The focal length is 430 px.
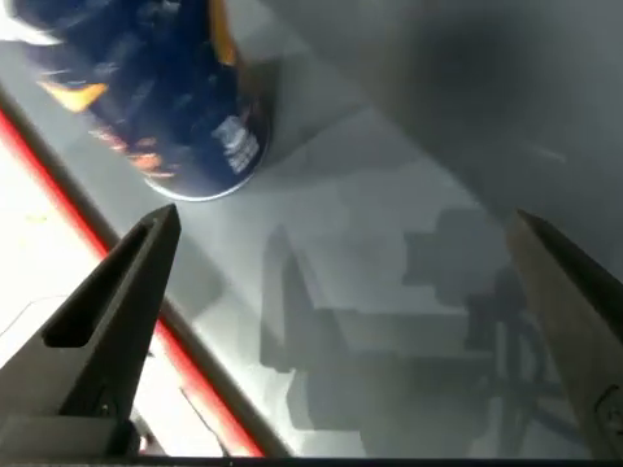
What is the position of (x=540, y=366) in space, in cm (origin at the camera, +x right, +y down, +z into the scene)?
(10.1, 5.8, 18.4)

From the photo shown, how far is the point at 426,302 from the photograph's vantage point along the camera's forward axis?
0.635ft

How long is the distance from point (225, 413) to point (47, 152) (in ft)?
0.575

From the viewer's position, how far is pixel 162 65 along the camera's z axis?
12.0cm

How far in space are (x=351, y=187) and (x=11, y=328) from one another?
0.197 m

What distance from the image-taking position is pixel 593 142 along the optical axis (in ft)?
0.686

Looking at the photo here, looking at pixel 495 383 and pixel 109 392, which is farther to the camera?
pixel 495 383

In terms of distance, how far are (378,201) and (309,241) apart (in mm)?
39

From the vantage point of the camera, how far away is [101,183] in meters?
0.232

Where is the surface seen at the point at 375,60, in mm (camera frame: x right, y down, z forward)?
(35, -94, 228)

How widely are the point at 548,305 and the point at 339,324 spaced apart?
0.107 metres

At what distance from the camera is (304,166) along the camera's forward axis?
0.704 ft

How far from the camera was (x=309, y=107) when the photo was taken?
0.223m

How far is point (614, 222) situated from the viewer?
198 mm

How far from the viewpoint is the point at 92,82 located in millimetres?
116

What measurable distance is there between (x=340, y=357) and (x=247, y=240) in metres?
0.071

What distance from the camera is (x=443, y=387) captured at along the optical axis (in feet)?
0.604

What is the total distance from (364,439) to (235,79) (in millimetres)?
155

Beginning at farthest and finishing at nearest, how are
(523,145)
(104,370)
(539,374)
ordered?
(523,145) > (539,374) > (104,370)

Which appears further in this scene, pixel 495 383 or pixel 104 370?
pixel 495 383

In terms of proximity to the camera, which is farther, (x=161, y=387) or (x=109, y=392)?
(x=161, y=387)

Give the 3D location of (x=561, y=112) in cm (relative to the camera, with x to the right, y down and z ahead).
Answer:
(12.8, -6.2, 21.4)

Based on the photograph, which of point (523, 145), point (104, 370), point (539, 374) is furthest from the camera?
point (523, 145)
